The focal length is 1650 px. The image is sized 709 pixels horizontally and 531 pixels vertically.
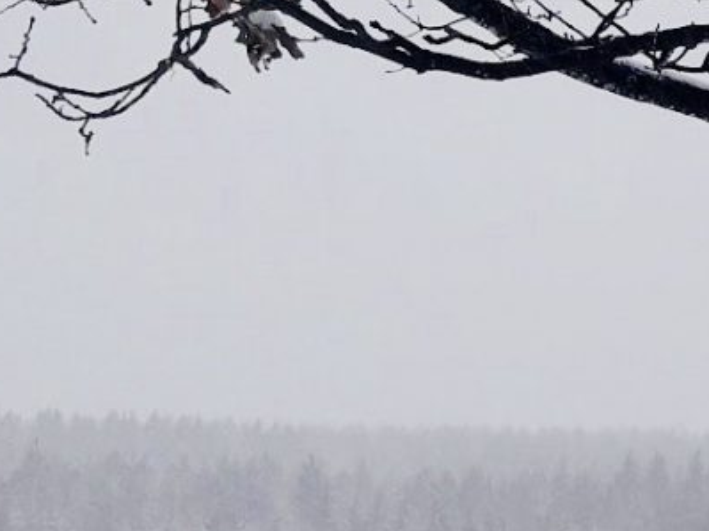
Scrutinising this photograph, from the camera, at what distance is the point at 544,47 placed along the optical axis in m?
3.72

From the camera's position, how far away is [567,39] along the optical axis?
3.74 metres

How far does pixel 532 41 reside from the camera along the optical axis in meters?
3.72

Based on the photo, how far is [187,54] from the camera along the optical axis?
3511mm
